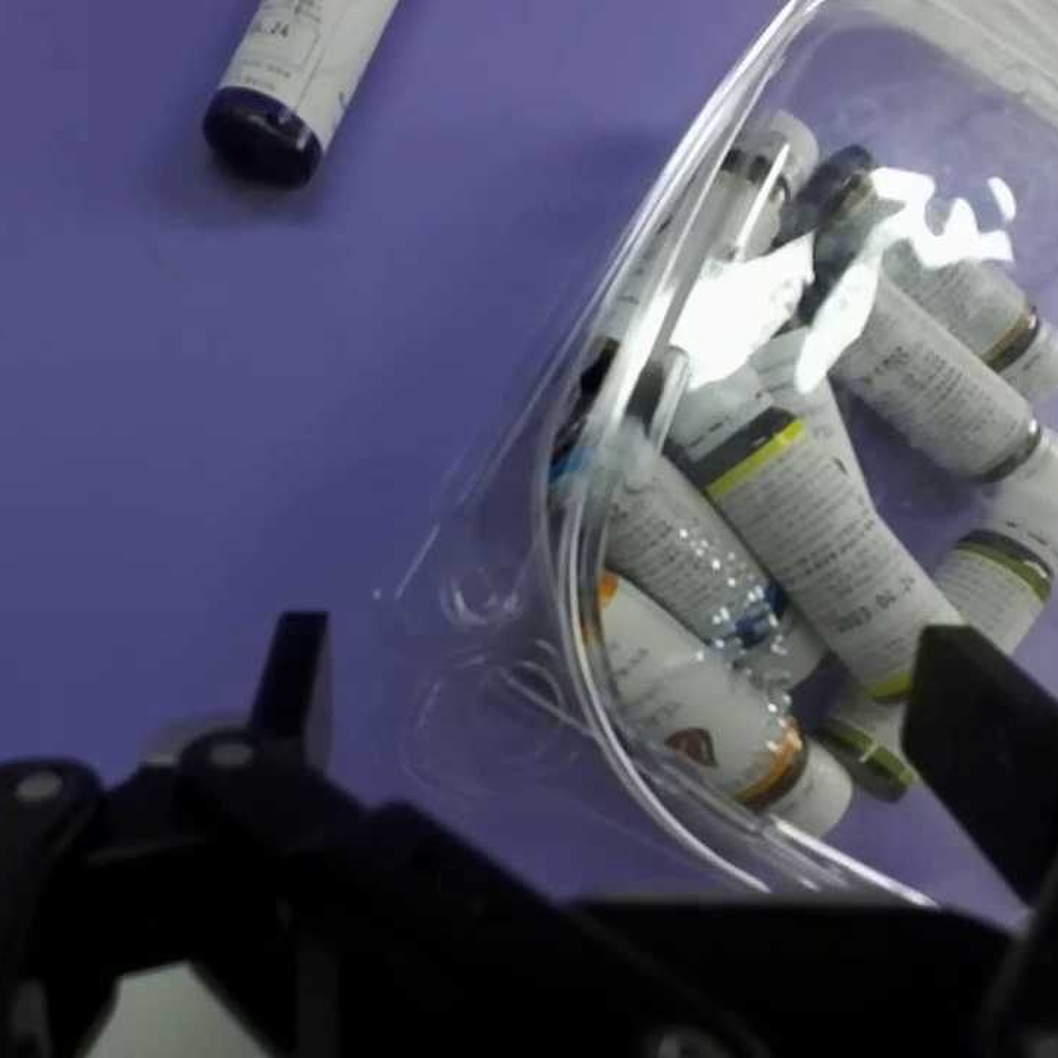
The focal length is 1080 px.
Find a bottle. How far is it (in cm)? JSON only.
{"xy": [282, 97], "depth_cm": 20.6}
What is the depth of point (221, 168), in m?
0.225
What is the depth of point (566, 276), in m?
0.248
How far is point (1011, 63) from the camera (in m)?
0.295
